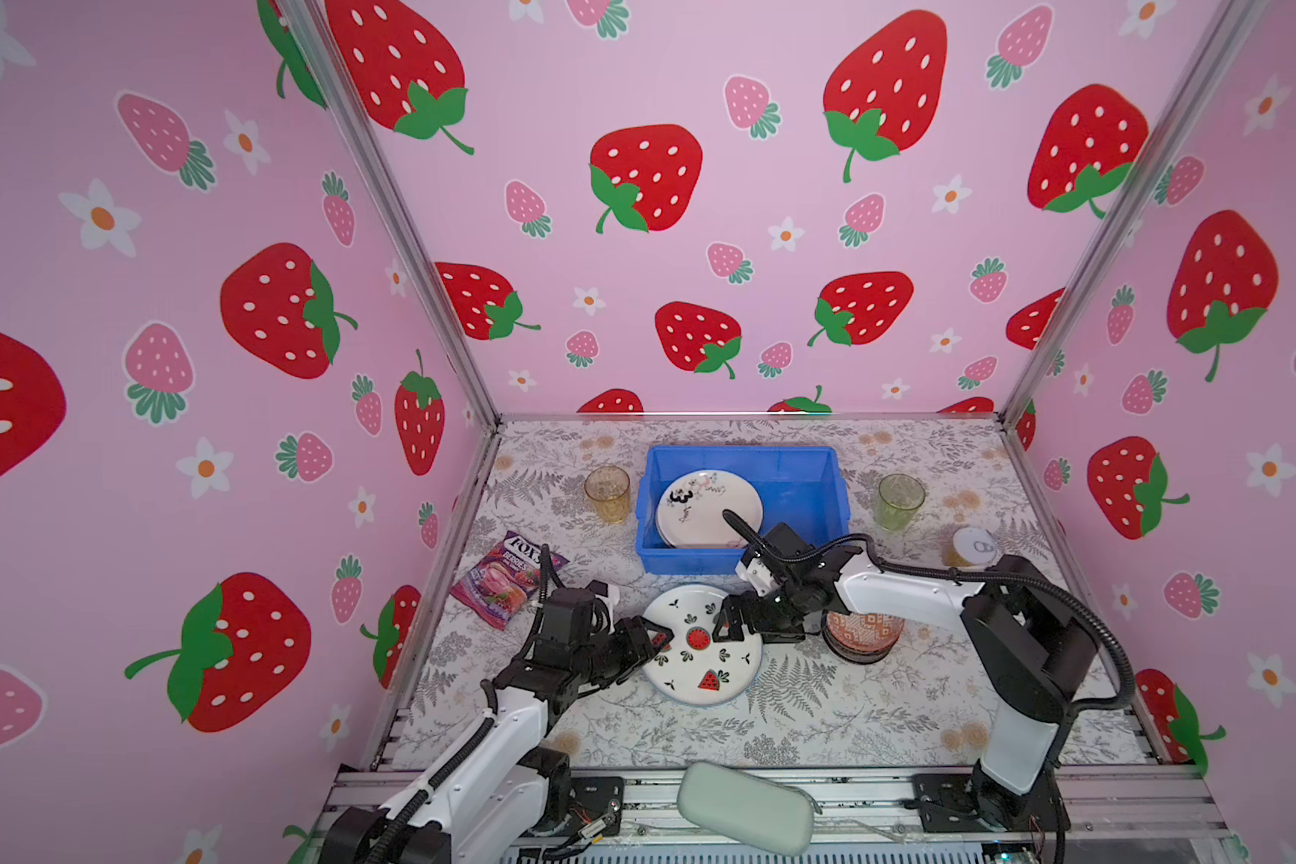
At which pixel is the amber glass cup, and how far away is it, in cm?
(610, 496), 97.7 cm
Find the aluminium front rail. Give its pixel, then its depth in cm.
(846, 801), 77.3 cm
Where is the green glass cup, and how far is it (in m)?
(895, 510), 0.986 m
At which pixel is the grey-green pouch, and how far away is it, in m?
(737, 803), 0.733 m
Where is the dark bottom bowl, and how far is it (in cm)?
(853, 656), 81.6 cm
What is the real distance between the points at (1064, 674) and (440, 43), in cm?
106.1
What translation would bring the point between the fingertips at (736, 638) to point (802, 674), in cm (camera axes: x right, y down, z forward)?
10.6, 5.8, 0.1
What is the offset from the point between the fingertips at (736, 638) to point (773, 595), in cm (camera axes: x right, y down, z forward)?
5.2, -8.9, -8.4
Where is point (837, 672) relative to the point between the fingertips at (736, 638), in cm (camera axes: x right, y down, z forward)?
16.4, 5.5, 0.3
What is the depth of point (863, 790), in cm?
78.0
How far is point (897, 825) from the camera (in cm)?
74.3
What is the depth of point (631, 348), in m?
1.145
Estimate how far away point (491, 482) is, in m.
1.127
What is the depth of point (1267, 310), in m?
0.678
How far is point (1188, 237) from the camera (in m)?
0.797
